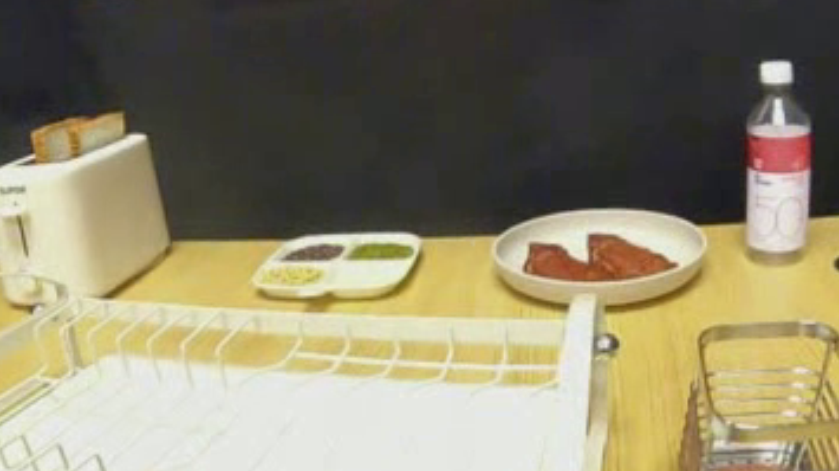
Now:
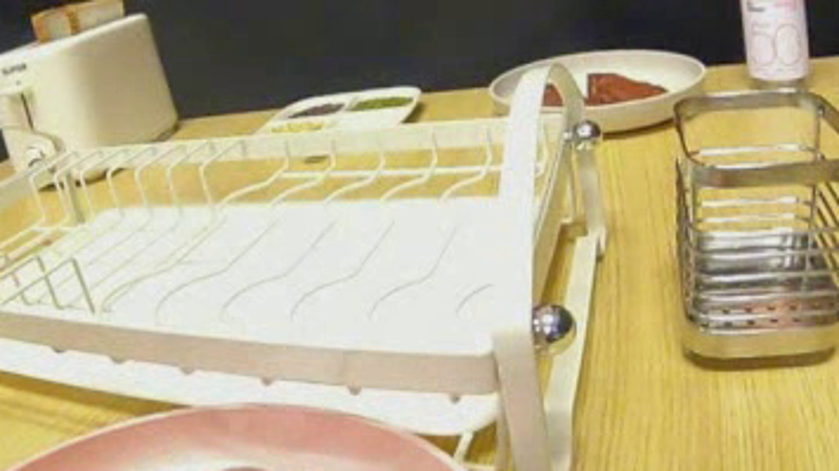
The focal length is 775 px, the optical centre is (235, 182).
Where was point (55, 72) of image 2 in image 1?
[53, 196]
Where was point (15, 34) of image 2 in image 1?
[8, 135]
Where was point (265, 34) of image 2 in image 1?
[265, 160]
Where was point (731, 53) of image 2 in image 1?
[729, 216]
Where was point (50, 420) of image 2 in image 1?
out of view
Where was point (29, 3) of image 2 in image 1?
[25, 104]
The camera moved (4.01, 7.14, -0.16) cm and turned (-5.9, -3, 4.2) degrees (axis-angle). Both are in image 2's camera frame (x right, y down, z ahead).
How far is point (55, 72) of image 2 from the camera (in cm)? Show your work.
In image 1: (53, 196)
Lens distortion: too large to triangulate
Depth ≈ 73.6 cm
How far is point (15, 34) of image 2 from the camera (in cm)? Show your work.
In image 1: (8, 135)
Lens distortion: too large to triangulate
Depth ≈ 119.3 cm
